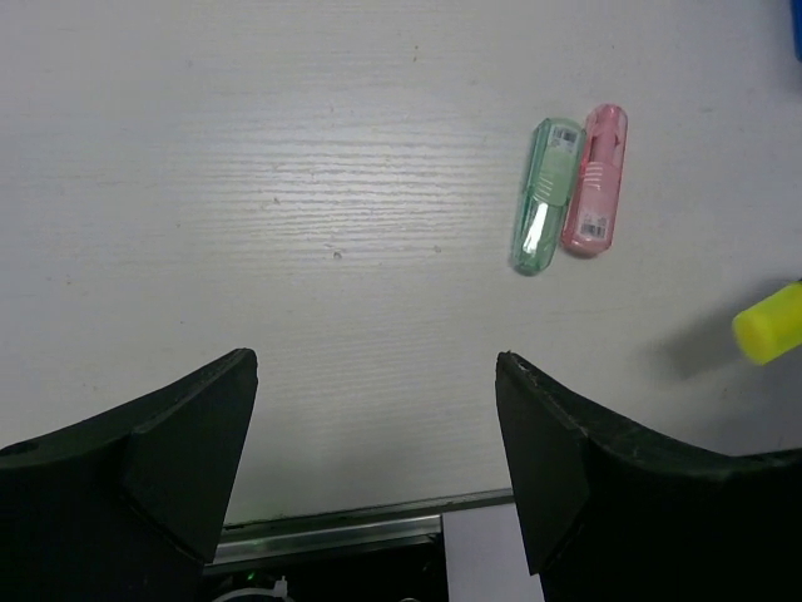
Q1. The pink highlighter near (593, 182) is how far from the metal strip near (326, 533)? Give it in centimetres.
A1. Approximately 23.5 centimetres.

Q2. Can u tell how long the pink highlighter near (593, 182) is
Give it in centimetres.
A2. Approximately 8.8 centimetres.

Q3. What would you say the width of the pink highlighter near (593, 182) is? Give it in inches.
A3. Approximately 0.9 inches.

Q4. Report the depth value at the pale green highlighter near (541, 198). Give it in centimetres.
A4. Approximately 26.4 centimetres.

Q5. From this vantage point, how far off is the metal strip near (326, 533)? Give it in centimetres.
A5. Approximately 25.2 centimetres.

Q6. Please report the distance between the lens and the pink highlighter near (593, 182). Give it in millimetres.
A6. Approximately 268 millimetres.

